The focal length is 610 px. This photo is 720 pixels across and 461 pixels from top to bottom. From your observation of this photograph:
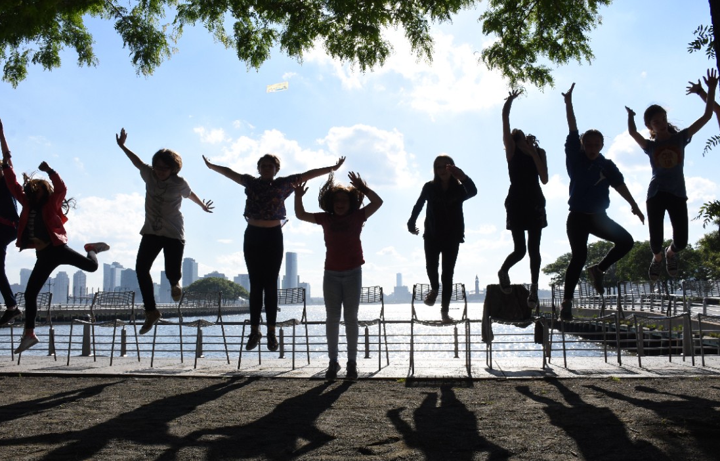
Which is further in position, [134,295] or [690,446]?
[134,295]

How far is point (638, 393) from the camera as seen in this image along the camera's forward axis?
5605 mm

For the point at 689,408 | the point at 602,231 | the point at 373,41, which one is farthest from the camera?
the point at 373,41

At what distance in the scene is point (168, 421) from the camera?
4.46 m

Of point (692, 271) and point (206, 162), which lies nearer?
point (206, 162)

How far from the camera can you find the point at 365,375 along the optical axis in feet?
23.9

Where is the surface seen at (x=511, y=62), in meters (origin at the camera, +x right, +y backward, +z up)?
(2.13, -8.69, 2.36)

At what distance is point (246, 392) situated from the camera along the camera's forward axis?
6091 millimetres

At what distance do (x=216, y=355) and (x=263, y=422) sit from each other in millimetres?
34567

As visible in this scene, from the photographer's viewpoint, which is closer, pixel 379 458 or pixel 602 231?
pixel 379 458

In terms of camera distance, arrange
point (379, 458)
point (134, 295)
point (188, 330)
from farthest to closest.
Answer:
1. point (188, 330)
2. point (134, 295)
3. point (379, 458)

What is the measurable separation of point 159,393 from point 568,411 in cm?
381

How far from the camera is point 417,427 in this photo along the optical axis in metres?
4.18

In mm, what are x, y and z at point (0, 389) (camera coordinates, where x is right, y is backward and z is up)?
(-3838, -6487, -1698)

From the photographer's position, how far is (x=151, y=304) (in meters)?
6.76

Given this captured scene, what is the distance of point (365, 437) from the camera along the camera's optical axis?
12.7 ft

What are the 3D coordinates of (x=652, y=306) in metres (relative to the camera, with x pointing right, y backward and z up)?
(15.35, -32.48, -3.98)

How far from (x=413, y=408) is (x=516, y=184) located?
2582mm

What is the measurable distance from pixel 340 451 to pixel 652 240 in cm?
438

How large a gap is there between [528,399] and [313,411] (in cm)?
192

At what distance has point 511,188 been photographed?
6.34 m

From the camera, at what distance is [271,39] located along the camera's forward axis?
8.96 meters

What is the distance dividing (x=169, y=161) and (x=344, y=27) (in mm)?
3343
